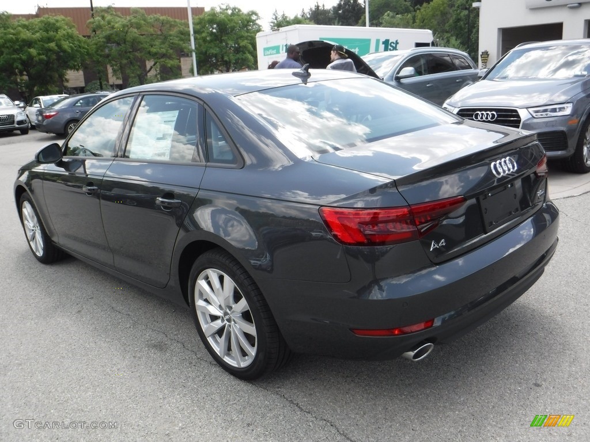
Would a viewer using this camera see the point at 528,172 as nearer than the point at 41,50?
Yes

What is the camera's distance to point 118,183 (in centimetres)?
374

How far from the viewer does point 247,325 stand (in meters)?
2.96

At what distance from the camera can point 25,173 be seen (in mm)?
5223

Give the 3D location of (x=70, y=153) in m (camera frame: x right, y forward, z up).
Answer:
(-1.84, 4.60, 0.55)

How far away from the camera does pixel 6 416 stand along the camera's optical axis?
2980 millimetres

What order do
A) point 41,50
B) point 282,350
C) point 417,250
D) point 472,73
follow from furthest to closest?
1. point 41,50
2. point 472,73
3. point 282,350
4. point 417,250

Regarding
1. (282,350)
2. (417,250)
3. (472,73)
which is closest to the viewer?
(417,250)

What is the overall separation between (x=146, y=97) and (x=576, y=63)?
6.08m

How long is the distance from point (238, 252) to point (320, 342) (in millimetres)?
603

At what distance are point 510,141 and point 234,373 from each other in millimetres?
1942

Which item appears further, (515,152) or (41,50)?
(41,50)

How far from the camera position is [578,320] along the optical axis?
344cm

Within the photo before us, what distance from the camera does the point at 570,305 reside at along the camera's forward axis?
3641 mm

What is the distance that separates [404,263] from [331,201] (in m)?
0.41

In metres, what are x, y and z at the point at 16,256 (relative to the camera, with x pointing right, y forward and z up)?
(-2.90, 5.85, -0.37)

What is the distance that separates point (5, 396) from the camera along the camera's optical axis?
10.4ft

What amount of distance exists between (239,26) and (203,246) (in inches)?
1495

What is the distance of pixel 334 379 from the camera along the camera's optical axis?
309cm

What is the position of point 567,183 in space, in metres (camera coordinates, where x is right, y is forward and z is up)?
(3.29, 6.77, 0.45)

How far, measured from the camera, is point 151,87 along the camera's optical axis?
3846 mm

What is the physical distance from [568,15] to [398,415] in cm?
2716

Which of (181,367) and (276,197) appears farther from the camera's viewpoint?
(181,367)
